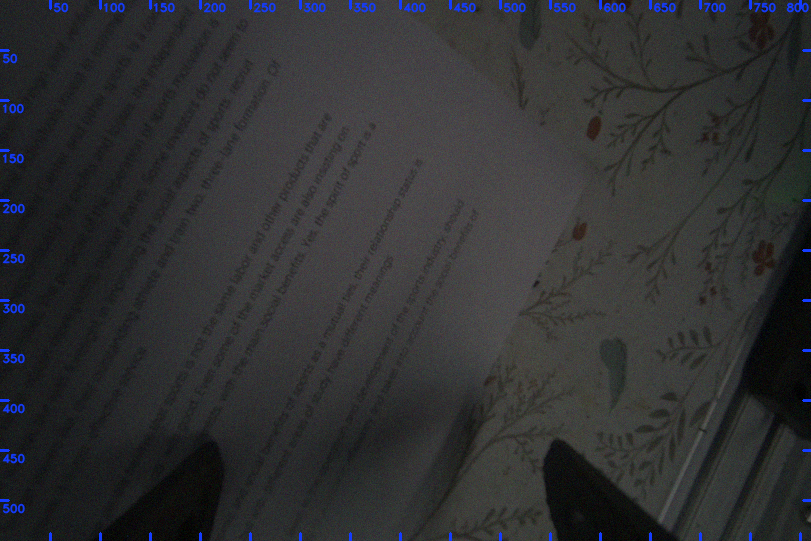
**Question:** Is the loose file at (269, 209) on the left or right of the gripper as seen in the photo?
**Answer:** left

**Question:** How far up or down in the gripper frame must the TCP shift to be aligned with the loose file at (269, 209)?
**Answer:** up 0.060m

